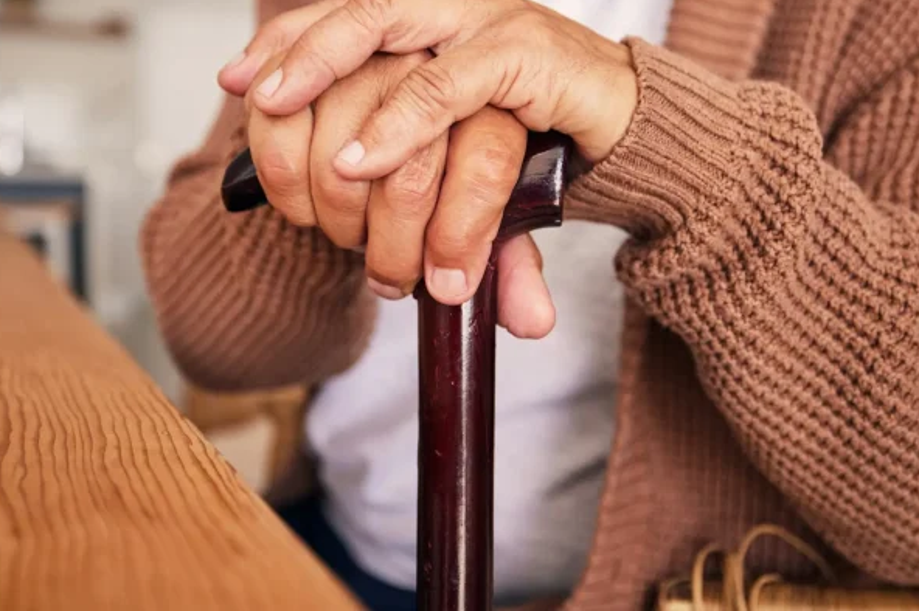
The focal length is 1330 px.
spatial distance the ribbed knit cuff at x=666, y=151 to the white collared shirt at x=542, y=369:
25 cm
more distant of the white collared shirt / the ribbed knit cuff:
the white collared shirt
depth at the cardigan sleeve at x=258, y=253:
73 cm
